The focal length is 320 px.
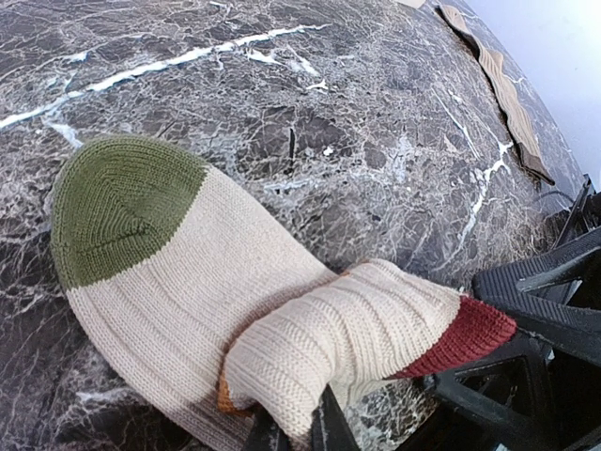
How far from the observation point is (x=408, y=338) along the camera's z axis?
83 mm

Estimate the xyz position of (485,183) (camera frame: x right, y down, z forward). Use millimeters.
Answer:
(150, -33, 217)

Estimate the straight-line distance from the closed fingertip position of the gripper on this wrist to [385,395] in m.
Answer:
0.049

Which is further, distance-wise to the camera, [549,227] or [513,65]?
[513,65]

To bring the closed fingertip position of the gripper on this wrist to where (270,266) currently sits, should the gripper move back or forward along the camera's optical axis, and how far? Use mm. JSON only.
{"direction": "forward", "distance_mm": 20}

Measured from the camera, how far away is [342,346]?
0.274 feet

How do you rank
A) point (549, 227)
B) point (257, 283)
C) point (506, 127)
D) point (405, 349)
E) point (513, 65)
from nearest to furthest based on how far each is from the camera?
point (405, 349)
point (257, 283)
point (549, 227)
point (506, 127)
point (513, 65)

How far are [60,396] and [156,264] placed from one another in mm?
55

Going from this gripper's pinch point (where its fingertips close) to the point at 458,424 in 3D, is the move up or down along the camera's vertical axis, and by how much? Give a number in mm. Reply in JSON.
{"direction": "down", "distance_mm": 48}

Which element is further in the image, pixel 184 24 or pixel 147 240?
pixel 184 24

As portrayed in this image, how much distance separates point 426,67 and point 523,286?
9.16 inches

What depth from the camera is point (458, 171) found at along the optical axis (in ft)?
0.663

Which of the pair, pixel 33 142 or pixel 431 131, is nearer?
pixel 33 142

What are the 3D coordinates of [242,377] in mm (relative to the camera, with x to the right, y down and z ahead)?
(-13, 40, 79)

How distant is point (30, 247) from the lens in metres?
0.083

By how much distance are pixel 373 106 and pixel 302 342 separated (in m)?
0.155

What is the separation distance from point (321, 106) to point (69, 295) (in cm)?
14.6

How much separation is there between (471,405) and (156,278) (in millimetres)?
135

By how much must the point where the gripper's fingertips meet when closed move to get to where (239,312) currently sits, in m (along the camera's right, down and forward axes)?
(-0.019, -0.026, 0.009)

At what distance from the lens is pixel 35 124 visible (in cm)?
9.6

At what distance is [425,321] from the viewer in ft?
0.275

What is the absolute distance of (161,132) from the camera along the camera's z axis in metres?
0.119

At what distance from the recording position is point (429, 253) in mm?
159

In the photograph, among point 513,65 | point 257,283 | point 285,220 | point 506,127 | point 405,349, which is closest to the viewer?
point 405,349

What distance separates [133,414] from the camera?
0.081m

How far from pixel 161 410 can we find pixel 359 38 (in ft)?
0.849

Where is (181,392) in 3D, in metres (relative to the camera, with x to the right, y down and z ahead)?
(-0.034, 0.050, 0.086)
